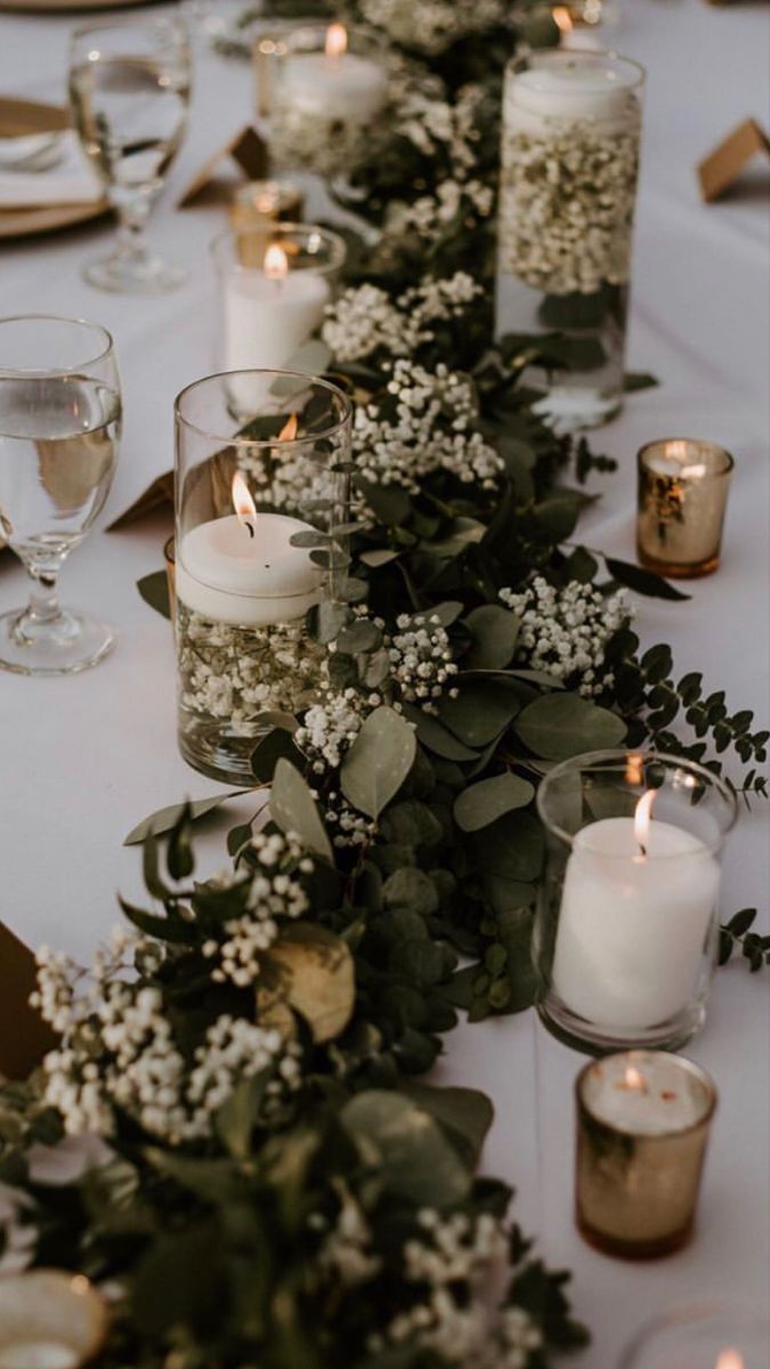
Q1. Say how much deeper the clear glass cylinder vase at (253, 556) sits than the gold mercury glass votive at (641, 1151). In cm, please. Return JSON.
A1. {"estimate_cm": 24.6}

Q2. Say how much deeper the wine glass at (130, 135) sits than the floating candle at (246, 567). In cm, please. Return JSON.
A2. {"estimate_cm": 49.0}

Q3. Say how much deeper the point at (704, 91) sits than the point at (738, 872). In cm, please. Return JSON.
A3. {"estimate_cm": 86.0}

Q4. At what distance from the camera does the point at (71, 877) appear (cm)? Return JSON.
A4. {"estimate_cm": 112.7}

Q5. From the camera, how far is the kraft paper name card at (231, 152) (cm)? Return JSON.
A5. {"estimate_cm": 179.9}

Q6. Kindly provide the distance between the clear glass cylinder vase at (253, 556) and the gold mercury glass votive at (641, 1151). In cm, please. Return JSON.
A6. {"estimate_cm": 36.2}

